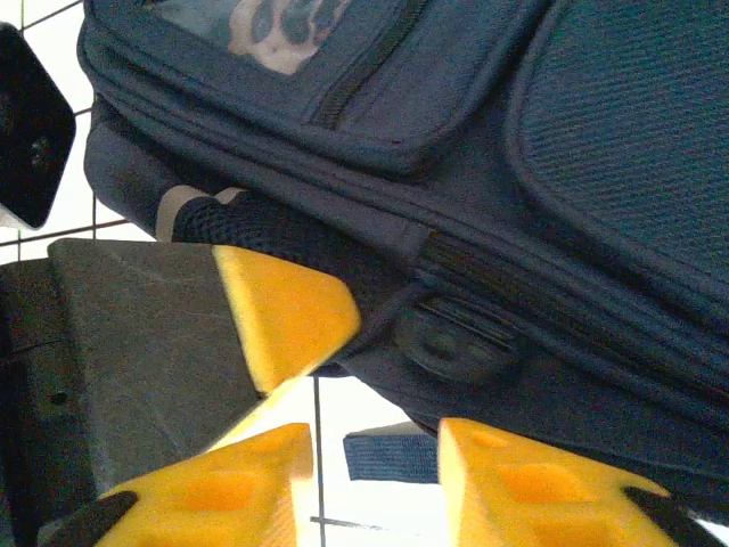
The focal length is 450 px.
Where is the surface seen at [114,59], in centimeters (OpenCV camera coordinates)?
(-8.8, -7.7, 15.7)

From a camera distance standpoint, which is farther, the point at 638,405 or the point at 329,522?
the point at 329,522

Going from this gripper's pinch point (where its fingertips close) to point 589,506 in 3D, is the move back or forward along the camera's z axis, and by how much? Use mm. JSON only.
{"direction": "back", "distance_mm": 34}

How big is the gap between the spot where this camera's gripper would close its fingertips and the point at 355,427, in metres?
0.171

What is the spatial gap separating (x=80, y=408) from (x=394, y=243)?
0.267 feet

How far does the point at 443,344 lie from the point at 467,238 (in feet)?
0.093

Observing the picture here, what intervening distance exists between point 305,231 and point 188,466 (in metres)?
0.076

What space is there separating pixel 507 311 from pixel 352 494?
0.184 meters

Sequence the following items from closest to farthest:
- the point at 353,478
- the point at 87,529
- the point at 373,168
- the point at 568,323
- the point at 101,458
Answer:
the point at 87,529 < the point at 101,458 < the point at 568,323 < the point at 373,168 < the point at 353,478

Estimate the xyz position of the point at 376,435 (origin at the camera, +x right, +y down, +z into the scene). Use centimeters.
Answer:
(0.7, 8.8, 25.0)

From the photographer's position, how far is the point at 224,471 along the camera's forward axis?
71 millimetres

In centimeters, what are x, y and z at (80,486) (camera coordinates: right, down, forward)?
(-5.6, 4.1, 8.8)

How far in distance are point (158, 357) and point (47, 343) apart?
2.3 centimetres

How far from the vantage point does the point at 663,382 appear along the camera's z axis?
0.108m

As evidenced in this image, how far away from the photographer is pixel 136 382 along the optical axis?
0.087 m

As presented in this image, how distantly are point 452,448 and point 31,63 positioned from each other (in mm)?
146

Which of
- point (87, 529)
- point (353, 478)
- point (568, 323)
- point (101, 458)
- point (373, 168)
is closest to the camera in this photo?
point (87, 529)

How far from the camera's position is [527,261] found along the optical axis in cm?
11.2

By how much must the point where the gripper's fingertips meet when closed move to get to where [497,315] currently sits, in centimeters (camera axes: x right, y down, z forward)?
(3.3, -2.5, 2.4)

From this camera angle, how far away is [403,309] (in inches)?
4.77

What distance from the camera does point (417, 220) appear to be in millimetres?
123

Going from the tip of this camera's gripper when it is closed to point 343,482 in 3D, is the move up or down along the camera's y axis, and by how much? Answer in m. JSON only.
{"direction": "down", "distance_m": 0.083}

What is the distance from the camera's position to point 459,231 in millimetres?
119

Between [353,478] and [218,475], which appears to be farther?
[353,478]

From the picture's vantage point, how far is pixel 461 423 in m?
0.085

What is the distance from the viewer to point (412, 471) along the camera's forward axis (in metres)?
0.240

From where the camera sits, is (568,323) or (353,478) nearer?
(568,323)
